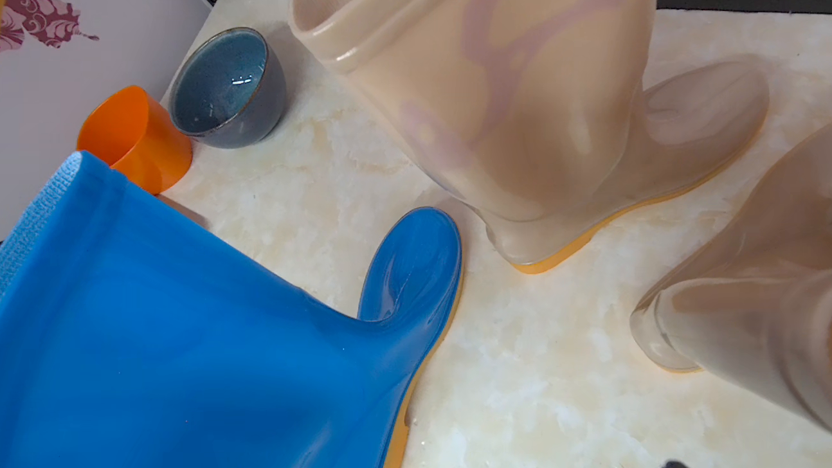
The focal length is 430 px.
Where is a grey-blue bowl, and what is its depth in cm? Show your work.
Position in the image: (233, 67)
Edges: (182, 131), (276, 57)
Size in the image = √((276 − 182)² + (131 − 57)²) = 120 px
Actual size ≈ 14.1 cm
Depth = focal length × actual size / size in the image = 430 × 14.1 / 120 = 50.5 cm
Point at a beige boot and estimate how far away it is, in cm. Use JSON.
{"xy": [473, 2], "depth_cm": 16.9}
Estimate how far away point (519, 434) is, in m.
0.34
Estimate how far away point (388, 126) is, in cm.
19.7
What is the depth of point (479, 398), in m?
0.36
